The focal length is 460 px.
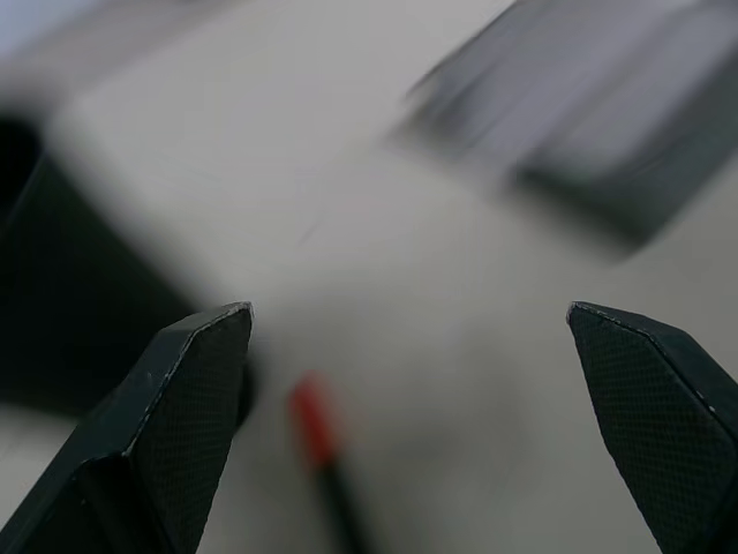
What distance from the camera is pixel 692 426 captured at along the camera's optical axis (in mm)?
62

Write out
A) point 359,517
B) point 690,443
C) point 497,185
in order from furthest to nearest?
point 497,185 → point 359,517 → point 690,443

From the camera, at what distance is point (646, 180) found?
178 mm

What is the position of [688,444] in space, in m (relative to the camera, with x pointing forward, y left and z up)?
(0.063, -0.045, -0.023)

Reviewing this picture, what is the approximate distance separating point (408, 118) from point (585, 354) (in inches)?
7.07

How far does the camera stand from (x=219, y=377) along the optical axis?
82mm

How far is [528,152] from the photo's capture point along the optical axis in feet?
0.68

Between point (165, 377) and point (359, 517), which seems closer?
point (165, 377)

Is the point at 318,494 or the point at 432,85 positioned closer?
the point at 318,494

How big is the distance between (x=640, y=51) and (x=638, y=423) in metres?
0.22

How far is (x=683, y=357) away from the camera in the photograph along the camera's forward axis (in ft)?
0.23

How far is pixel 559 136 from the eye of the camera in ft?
0.68

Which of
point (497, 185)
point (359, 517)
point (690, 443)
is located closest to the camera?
point (690, 443)

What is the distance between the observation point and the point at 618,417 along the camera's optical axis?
0.08 m

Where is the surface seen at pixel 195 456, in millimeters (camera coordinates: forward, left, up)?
(70, 27, -27)

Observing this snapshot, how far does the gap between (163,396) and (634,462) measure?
77 mm

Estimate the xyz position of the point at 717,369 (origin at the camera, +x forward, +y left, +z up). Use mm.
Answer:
(66, -51, -13)

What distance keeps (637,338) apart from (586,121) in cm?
16.3

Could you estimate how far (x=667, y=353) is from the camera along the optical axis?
69 mm

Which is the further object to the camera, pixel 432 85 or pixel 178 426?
pixel 432 85

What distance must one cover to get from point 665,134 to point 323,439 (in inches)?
7.21

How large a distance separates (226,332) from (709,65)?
0.780ft

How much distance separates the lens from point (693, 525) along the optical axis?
0.06 metres
